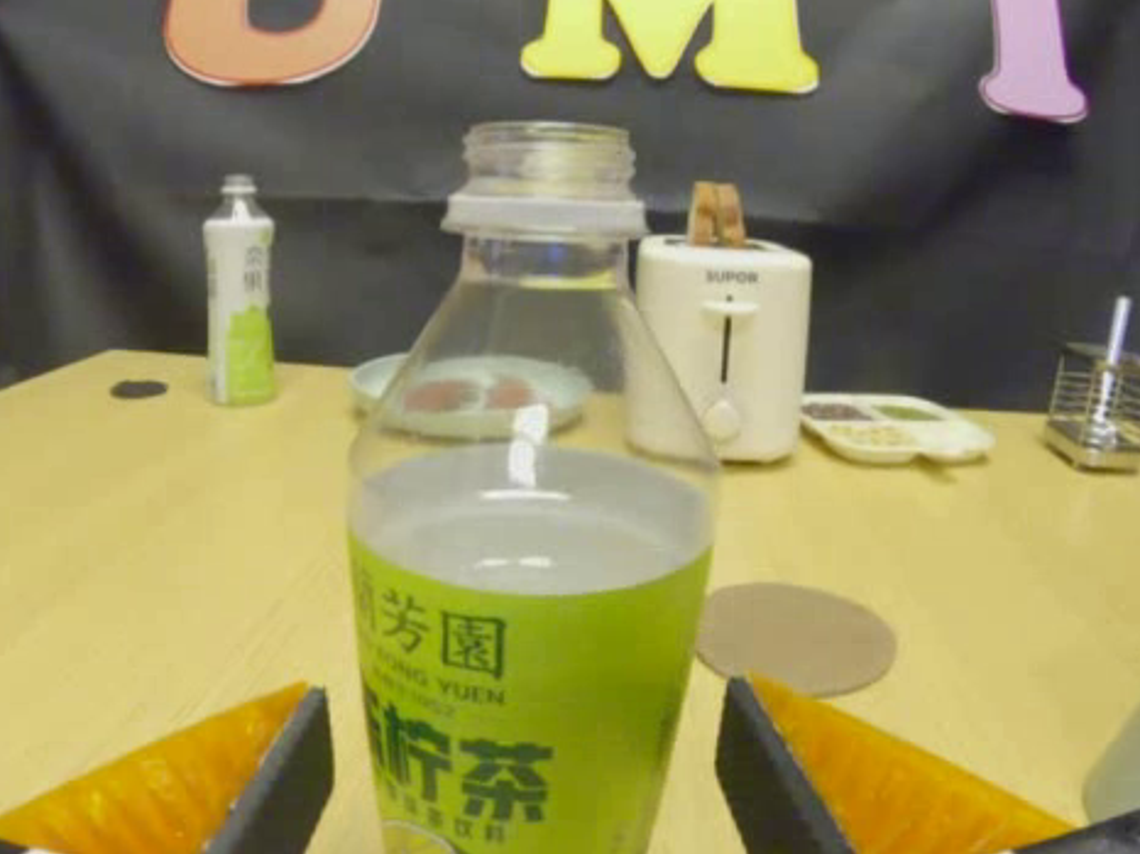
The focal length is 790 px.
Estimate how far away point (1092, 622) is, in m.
0.30
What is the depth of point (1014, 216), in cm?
78.8
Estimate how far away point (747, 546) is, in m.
0.40
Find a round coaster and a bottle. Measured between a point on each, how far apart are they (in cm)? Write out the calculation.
Round coaster: pixel (796, 634), depth ≈ 31.0 cm
Bottle: pixel (534, 458), depth ≈ 11.7 cm
Difference across the image ≈ 15.5 cm
Depth difference = 31.0 − 11.7 = 19.3 cm
Straight-line distance = √(difference across the image² + depth difference²) = √(15.5² + 19.3²) = 24.8 cm
